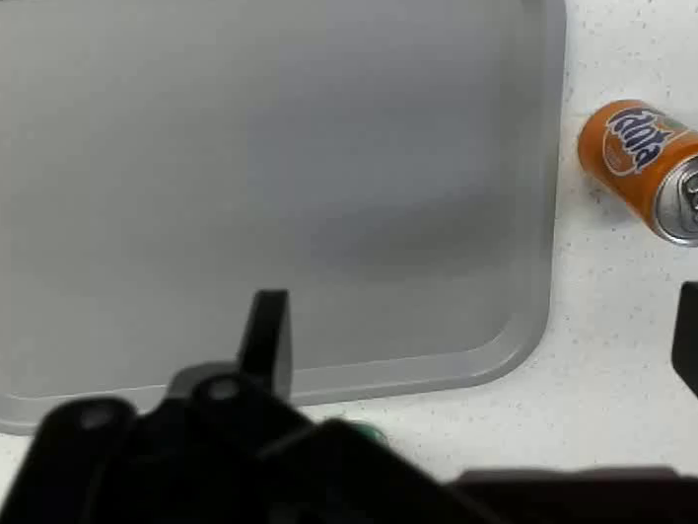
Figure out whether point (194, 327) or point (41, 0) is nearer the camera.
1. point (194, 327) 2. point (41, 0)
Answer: 2
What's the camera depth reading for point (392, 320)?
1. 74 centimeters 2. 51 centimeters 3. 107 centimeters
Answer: 2
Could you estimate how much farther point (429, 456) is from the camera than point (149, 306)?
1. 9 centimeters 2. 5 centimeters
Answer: 1
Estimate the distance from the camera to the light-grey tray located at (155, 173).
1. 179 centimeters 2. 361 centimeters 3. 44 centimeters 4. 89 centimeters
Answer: 3
